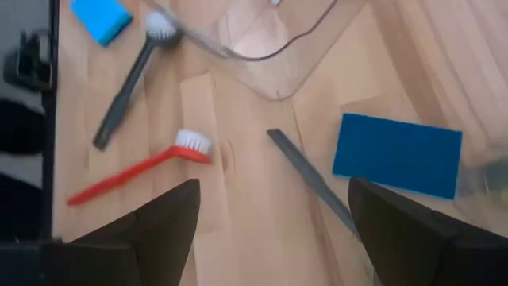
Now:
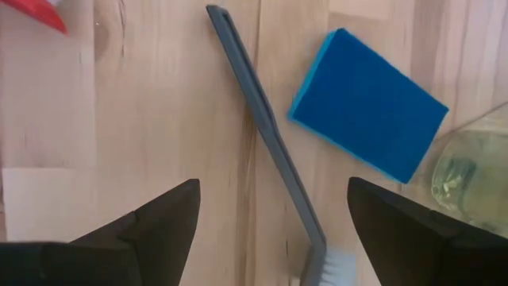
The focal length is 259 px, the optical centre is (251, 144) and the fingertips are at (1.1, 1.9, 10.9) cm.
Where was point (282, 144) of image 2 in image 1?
[331, 192]
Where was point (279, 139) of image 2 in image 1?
[329, 190]
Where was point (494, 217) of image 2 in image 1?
out of view
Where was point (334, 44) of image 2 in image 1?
[345, 122]
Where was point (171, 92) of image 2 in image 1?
[260, 180]
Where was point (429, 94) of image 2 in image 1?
[438, 128]
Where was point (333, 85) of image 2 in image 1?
[354, 146]
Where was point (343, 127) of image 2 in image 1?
[373, 170]
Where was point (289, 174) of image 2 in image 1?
[339, 210]
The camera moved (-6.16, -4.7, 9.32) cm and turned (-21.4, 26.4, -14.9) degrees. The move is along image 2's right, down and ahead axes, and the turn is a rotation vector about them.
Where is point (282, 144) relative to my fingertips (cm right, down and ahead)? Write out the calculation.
Same point in image 1: (331, 192)
Lens distortion: small
Corrected for the turn = (331, 192) rotated by (21.4, -26.4, 14.9) degrees = (207, 96)
Shift in x = 207 − 282 = -75 px
Pixels from centre = 207 − 251 = -44 px
Depth = (focal length × move right − pixels from centre × move ahead) / shift = (259 × (-6.16) − (-44) × 9.32) / (-75) = (-1595.44 − (-410.08)) / (-75) = -1185.36 / (-75) = 15.8 cm
Right of the camera = (x − centre x) × depth / focal length = (282 − 251) × 15.8 / 259 = 1.9 cm
Down from the camera = (y − centre y) × depth / focal length = (144 − 144) × 15.8 / 259 = 0.0 cm
Offset = (right, down, depth) − fingertips = (1.9, 0.0, 15.8) − (1.1, 1.9, 10.9) = (0.8, -1.9, 4.9) cm
Between the fingers? no
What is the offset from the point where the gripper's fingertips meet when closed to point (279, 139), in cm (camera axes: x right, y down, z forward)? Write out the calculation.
Same point in image 1: (329, 190)
Lens distortion: small
Corrected for the turn = (329, 190) rotated by (21.4, -26.4, 14.9) degrees = (206, 94)
Shift in x = 206 − 279 = -73 px
Pixels from centre = 206 − 251 = -45 px
Depth = (focal length × move right − pixels from centre × move ahead) / shift = (259 × (-6.16) − (-45) × 9.32) / (-73) = (-1595.44 − (-419.4)) / (-73) = -1176.04 / (-73) = 16.1 cm
Right of the camera = (x − centre x) × depth / focal length = (279 − 251) × 16.1 / 259 = 1.7 cm
Down from the camera = (y − centre y) × depth / focal length = (139 − 144) × 16.1 / 259 = -0.3 cm
Offset = (right, down, depth) − fingertips = (1.7, -0.3, 16.1) − (1.1, 1.9, 10.9) = (0.6, -2.2, 5.2) cm
Between the fingers? no
